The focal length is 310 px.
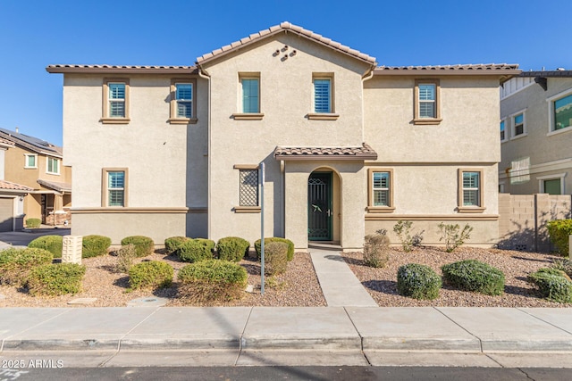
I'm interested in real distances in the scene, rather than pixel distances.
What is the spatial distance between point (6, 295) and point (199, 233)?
5752 mm

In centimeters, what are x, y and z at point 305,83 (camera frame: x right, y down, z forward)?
(68, -378, 1105)

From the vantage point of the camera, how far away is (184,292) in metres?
6.41

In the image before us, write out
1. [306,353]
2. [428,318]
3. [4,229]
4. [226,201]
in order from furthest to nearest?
[4,229], [226,201], [428,318], [306,353]

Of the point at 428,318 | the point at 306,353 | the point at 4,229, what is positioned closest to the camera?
the point at 306,353

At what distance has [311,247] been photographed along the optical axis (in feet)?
36.8

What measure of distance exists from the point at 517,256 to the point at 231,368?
34.8 feet

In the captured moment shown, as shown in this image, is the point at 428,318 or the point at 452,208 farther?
the point at 452,208

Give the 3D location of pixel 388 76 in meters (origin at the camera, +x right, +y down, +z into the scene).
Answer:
(3.87, -4.33, 11.86)

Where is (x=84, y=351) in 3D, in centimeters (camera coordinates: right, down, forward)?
(-303, 242, 471)

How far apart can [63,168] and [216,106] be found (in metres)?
26.0

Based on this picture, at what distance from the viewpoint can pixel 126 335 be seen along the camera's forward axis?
4.87 meters

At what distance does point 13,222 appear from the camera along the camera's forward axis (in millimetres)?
21656

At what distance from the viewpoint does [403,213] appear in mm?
11898

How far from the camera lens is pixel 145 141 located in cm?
1180

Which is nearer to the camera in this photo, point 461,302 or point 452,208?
point 461,302

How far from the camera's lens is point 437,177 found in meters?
12.0

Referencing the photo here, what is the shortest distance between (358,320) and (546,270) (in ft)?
17.3

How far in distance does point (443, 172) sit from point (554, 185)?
6.46 metres

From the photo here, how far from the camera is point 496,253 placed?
10.9m

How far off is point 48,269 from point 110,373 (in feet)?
13.3

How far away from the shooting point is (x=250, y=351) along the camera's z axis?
4684 mm

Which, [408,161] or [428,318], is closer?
[428,318]
